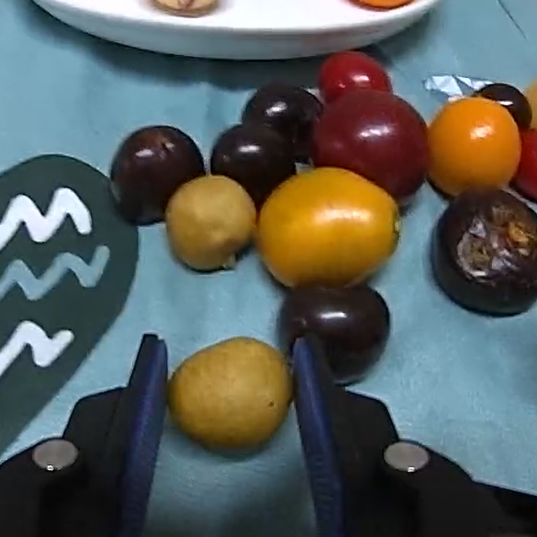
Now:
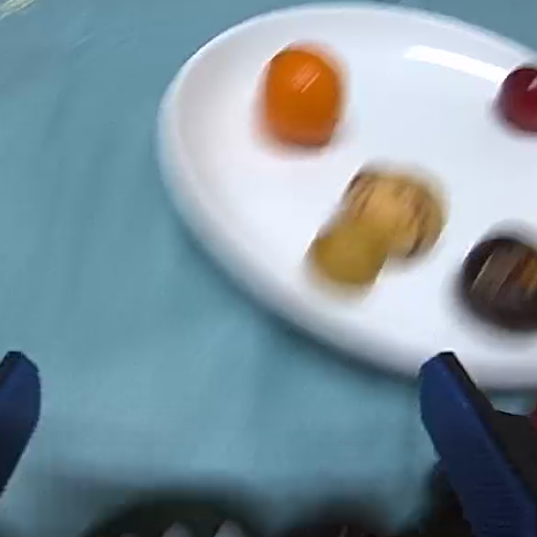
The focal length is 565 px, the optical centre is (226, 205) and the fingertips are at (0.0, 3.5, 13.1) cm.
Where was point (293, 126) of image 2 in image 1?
out of view
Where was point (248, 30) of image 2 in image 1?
out of view
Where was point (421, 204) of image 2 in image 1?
out of view
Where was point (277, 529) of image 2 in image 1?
[108, 164]
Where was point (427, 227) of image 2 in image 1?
out of view
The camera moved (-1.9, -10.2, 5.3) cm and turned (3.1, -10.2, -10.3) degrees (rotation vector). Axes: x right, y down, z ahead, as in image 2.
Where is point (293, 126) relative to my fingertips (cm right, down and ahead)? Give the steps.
Match in image 1: out of view, so can't triangulate
Depth ≈ 25.5 cm
Right of the camera = (x − centre x) × depth / focal length = (293 − 226) × 25.5 / 565 = 3.0 cm
Down from the camera = (y − centre y) × depth / focal length = (126 − 205) × 25.5 / 565 = -3.6 cm
Offset = (right, down, depth) − fingertips = (3.0, -3.6, 25.5) − (0.0, 3.5, 13.1) = (3.0, -7.1, 12.4) cm
Would the fingertips close on that exact spot? no
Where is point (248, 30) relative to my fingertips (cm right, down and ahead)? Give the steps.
Match in image 1: out of view, so can't triangulate
Depth ≈ 30.3 cm
Right of the camera ≈ 1.2 cm
Down from the camera ≈ -9.7 cm
Offset = (right, down, depth) − fingertips = (1.2, -9.7, 30.3) − (0.0, 3.5, 13.1) = (1.2, -13.2, 17.2) cm
Would the fingertips close on that exact spot? no
